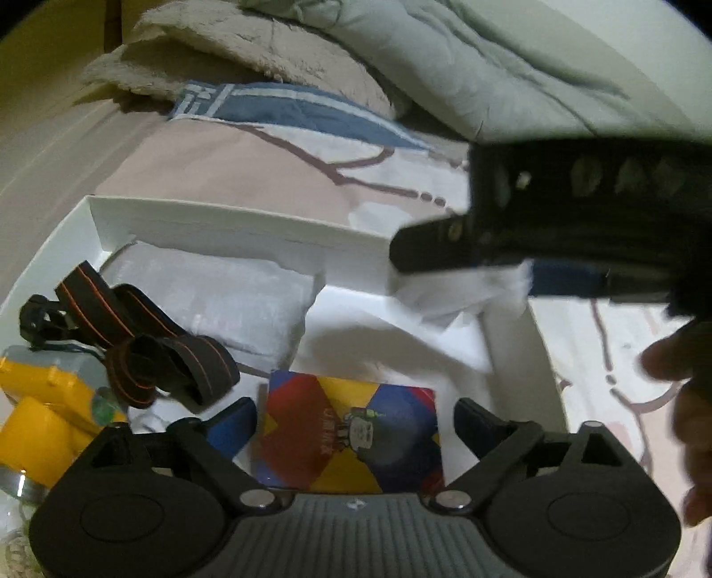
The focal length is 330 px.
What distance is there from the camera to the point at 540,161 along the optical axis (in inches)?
2.71

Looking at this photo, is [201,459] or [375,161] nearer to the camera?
[201,459]

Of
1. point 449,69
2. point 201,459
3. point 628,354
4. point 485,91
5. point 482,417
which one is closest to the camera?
point 201,459

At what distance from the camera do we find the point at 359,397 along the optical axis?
0.165 meters

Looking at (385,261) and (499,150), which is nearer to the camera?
(499,150)

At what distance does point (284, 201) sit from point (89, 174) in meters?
0.248

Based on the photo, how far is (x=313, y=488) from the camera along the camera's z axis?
0.133m

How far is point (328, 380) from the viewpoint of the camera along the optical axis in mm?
166

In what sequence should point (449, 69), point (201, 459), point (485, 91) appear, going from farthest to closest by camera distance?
point (485, 91), point (449, 69), point (201, 459)

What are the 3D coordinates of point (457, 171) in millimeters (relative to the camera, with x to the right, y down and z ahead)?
(116, -176, 340)

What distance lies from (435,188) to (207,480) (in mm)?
336

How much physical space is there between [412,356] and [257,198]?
18.4 centimetres

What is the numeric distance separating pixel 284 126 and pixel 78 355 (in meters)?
0.331

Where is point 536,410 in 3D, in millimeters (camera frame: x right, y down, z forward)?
(113, 53, 182)

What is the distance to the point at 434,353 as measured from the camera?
0.718ft

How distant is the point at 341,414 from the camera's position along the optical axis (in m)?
0.157

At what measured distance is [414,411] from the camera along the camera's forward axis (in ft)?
0.552

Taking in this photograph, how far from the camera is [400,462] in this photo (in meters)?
0.149

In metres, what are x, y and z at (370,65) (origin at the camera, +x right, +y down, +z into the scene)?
(0.022, -0.389, 0.386)

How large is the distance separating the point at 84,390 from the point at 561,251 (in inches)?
6.58

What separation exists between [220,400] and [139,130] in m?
0.409

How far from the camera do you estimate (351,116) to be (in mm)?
352

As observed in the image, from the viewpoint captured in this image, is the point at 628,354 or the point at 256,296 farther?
the point at 628,354
